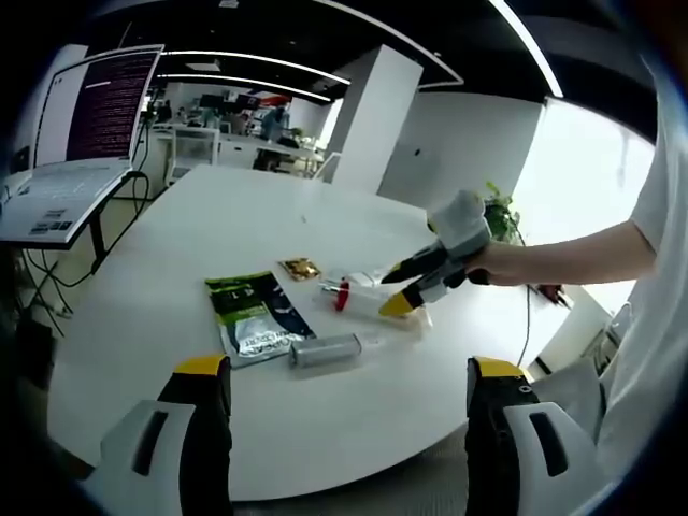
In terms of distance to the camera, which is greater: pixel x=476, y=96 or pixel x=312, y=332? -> pixel x=476, y=96
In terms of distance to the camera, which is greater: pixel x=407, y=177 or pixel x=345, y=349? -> pixel x=407, y=177
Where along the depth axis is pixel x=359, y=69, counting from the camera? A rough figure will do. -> 8 feet
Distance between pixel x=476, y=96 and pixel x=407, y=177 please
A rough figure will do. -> 6 feet
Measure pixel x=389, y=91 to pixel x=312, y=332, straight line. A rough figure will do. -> 10 feet
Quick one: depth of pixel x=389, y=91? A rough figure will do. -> 8 feet
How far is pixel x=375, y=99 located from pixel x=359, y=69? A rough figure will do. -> 2 feet
